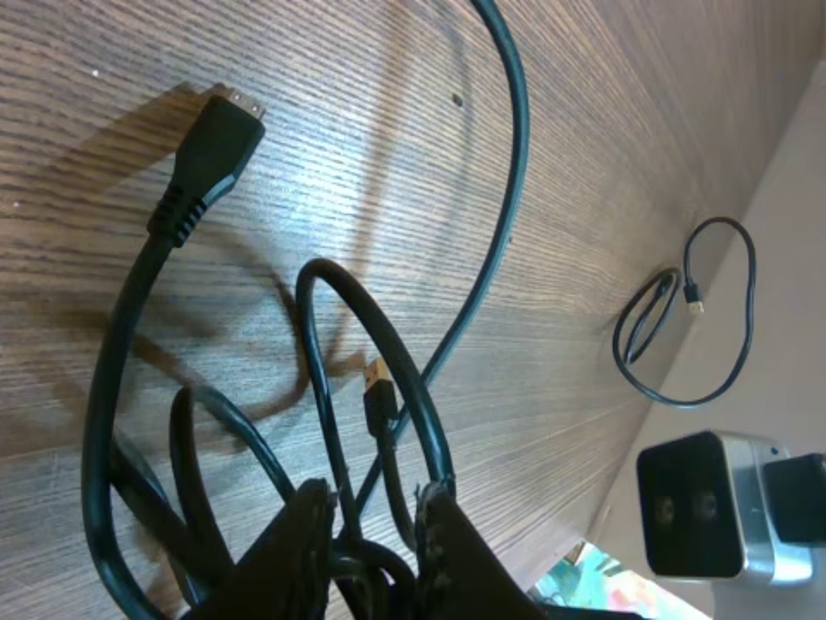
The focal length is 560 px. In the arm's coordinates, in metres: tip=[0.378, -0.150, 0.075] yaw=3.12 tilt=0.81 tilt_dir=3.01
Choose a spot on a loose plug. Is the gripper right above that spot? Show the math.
Loose plug: pixel (212, 145)
Spot straight below the gripper: (133, 315)
Error right in the picture ~ 0.024 m
Error up in the picture ~ 0.044 m
Picture right, in the arm's axes = (cos(yaw), sin(yaw)) = (cos(3.12), sin(3.12)) = (-1.000, 0.022)
Picture up, in the arm's axes = (-sin(yaw), cos(yaw)) = (-0.022, -1.000)
Move = error right * picture right + error up * picture up = 0.024 * (-1.000, 0.022) + 0.044 * (-0.022, -1.000) = (-0.025, -0.043) m
Target = tip + move = (0.378, -0.150) + (-0.025, -0.043) = (0.353, -0.193) m
Length of the move = sqrt((-0.025)**2 + (-0.043)**2) = 0.050 m
Lined up (within 0.02 m)? 0.050 >= 0.02, so no
